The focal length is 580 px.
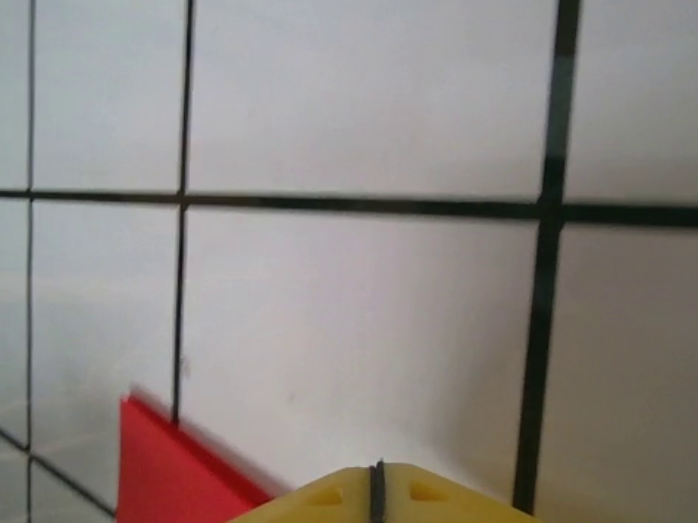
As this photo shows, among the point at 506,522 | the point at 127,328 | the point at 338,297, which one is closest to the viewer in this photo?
the point at 506,522

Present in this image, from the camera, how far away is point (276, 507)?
0.246 ft

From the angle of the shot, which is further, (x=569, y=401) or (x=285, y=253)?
(x=285, y=253)

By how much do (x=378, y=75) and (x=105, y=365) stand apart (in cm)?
13.0

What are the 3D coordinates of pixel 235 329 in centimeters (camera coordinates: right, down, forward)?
(-2.7, 1.7, 14.1)

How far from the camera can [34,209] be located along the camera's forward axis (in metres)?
0.217

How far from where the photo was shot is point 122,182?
17.5cm

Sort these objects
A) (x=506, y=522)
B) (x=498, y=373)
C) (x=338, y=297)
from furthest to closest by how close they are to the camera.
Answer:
1. (x=338, y=297)
2. (x=498, y=373)
3. (x=506, y=522)

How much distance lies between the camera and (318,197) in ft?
0.402

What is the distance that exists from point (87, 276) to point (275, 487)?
0.332ft

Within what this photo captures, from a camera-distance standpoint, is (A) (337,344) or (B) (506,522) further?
(A) (337,344)

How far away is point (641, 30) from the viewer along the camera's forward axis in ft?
0.266

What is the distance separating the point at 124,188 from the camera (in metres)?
0.174

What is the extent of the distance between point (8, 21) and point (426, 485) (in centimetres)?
24.1

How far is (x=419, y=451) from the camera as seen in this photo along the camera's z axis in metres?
0.106

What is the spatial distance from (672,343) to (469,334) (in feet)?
0.104

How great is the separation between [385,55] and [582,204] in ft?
0.157

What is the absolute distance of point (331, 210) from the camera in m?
0.120

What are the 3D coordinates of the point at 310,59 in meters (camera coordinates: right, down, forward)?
(-0.008, -0.042, 0.124)

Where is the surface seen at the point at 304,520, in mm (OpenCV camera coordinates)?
(-5, 32, 71)

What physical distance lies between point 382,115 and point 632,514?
7.9 centimetres

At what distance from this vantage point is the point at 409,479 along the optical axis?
0.271ft

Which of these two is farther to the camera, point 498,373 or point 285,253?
point 285,253
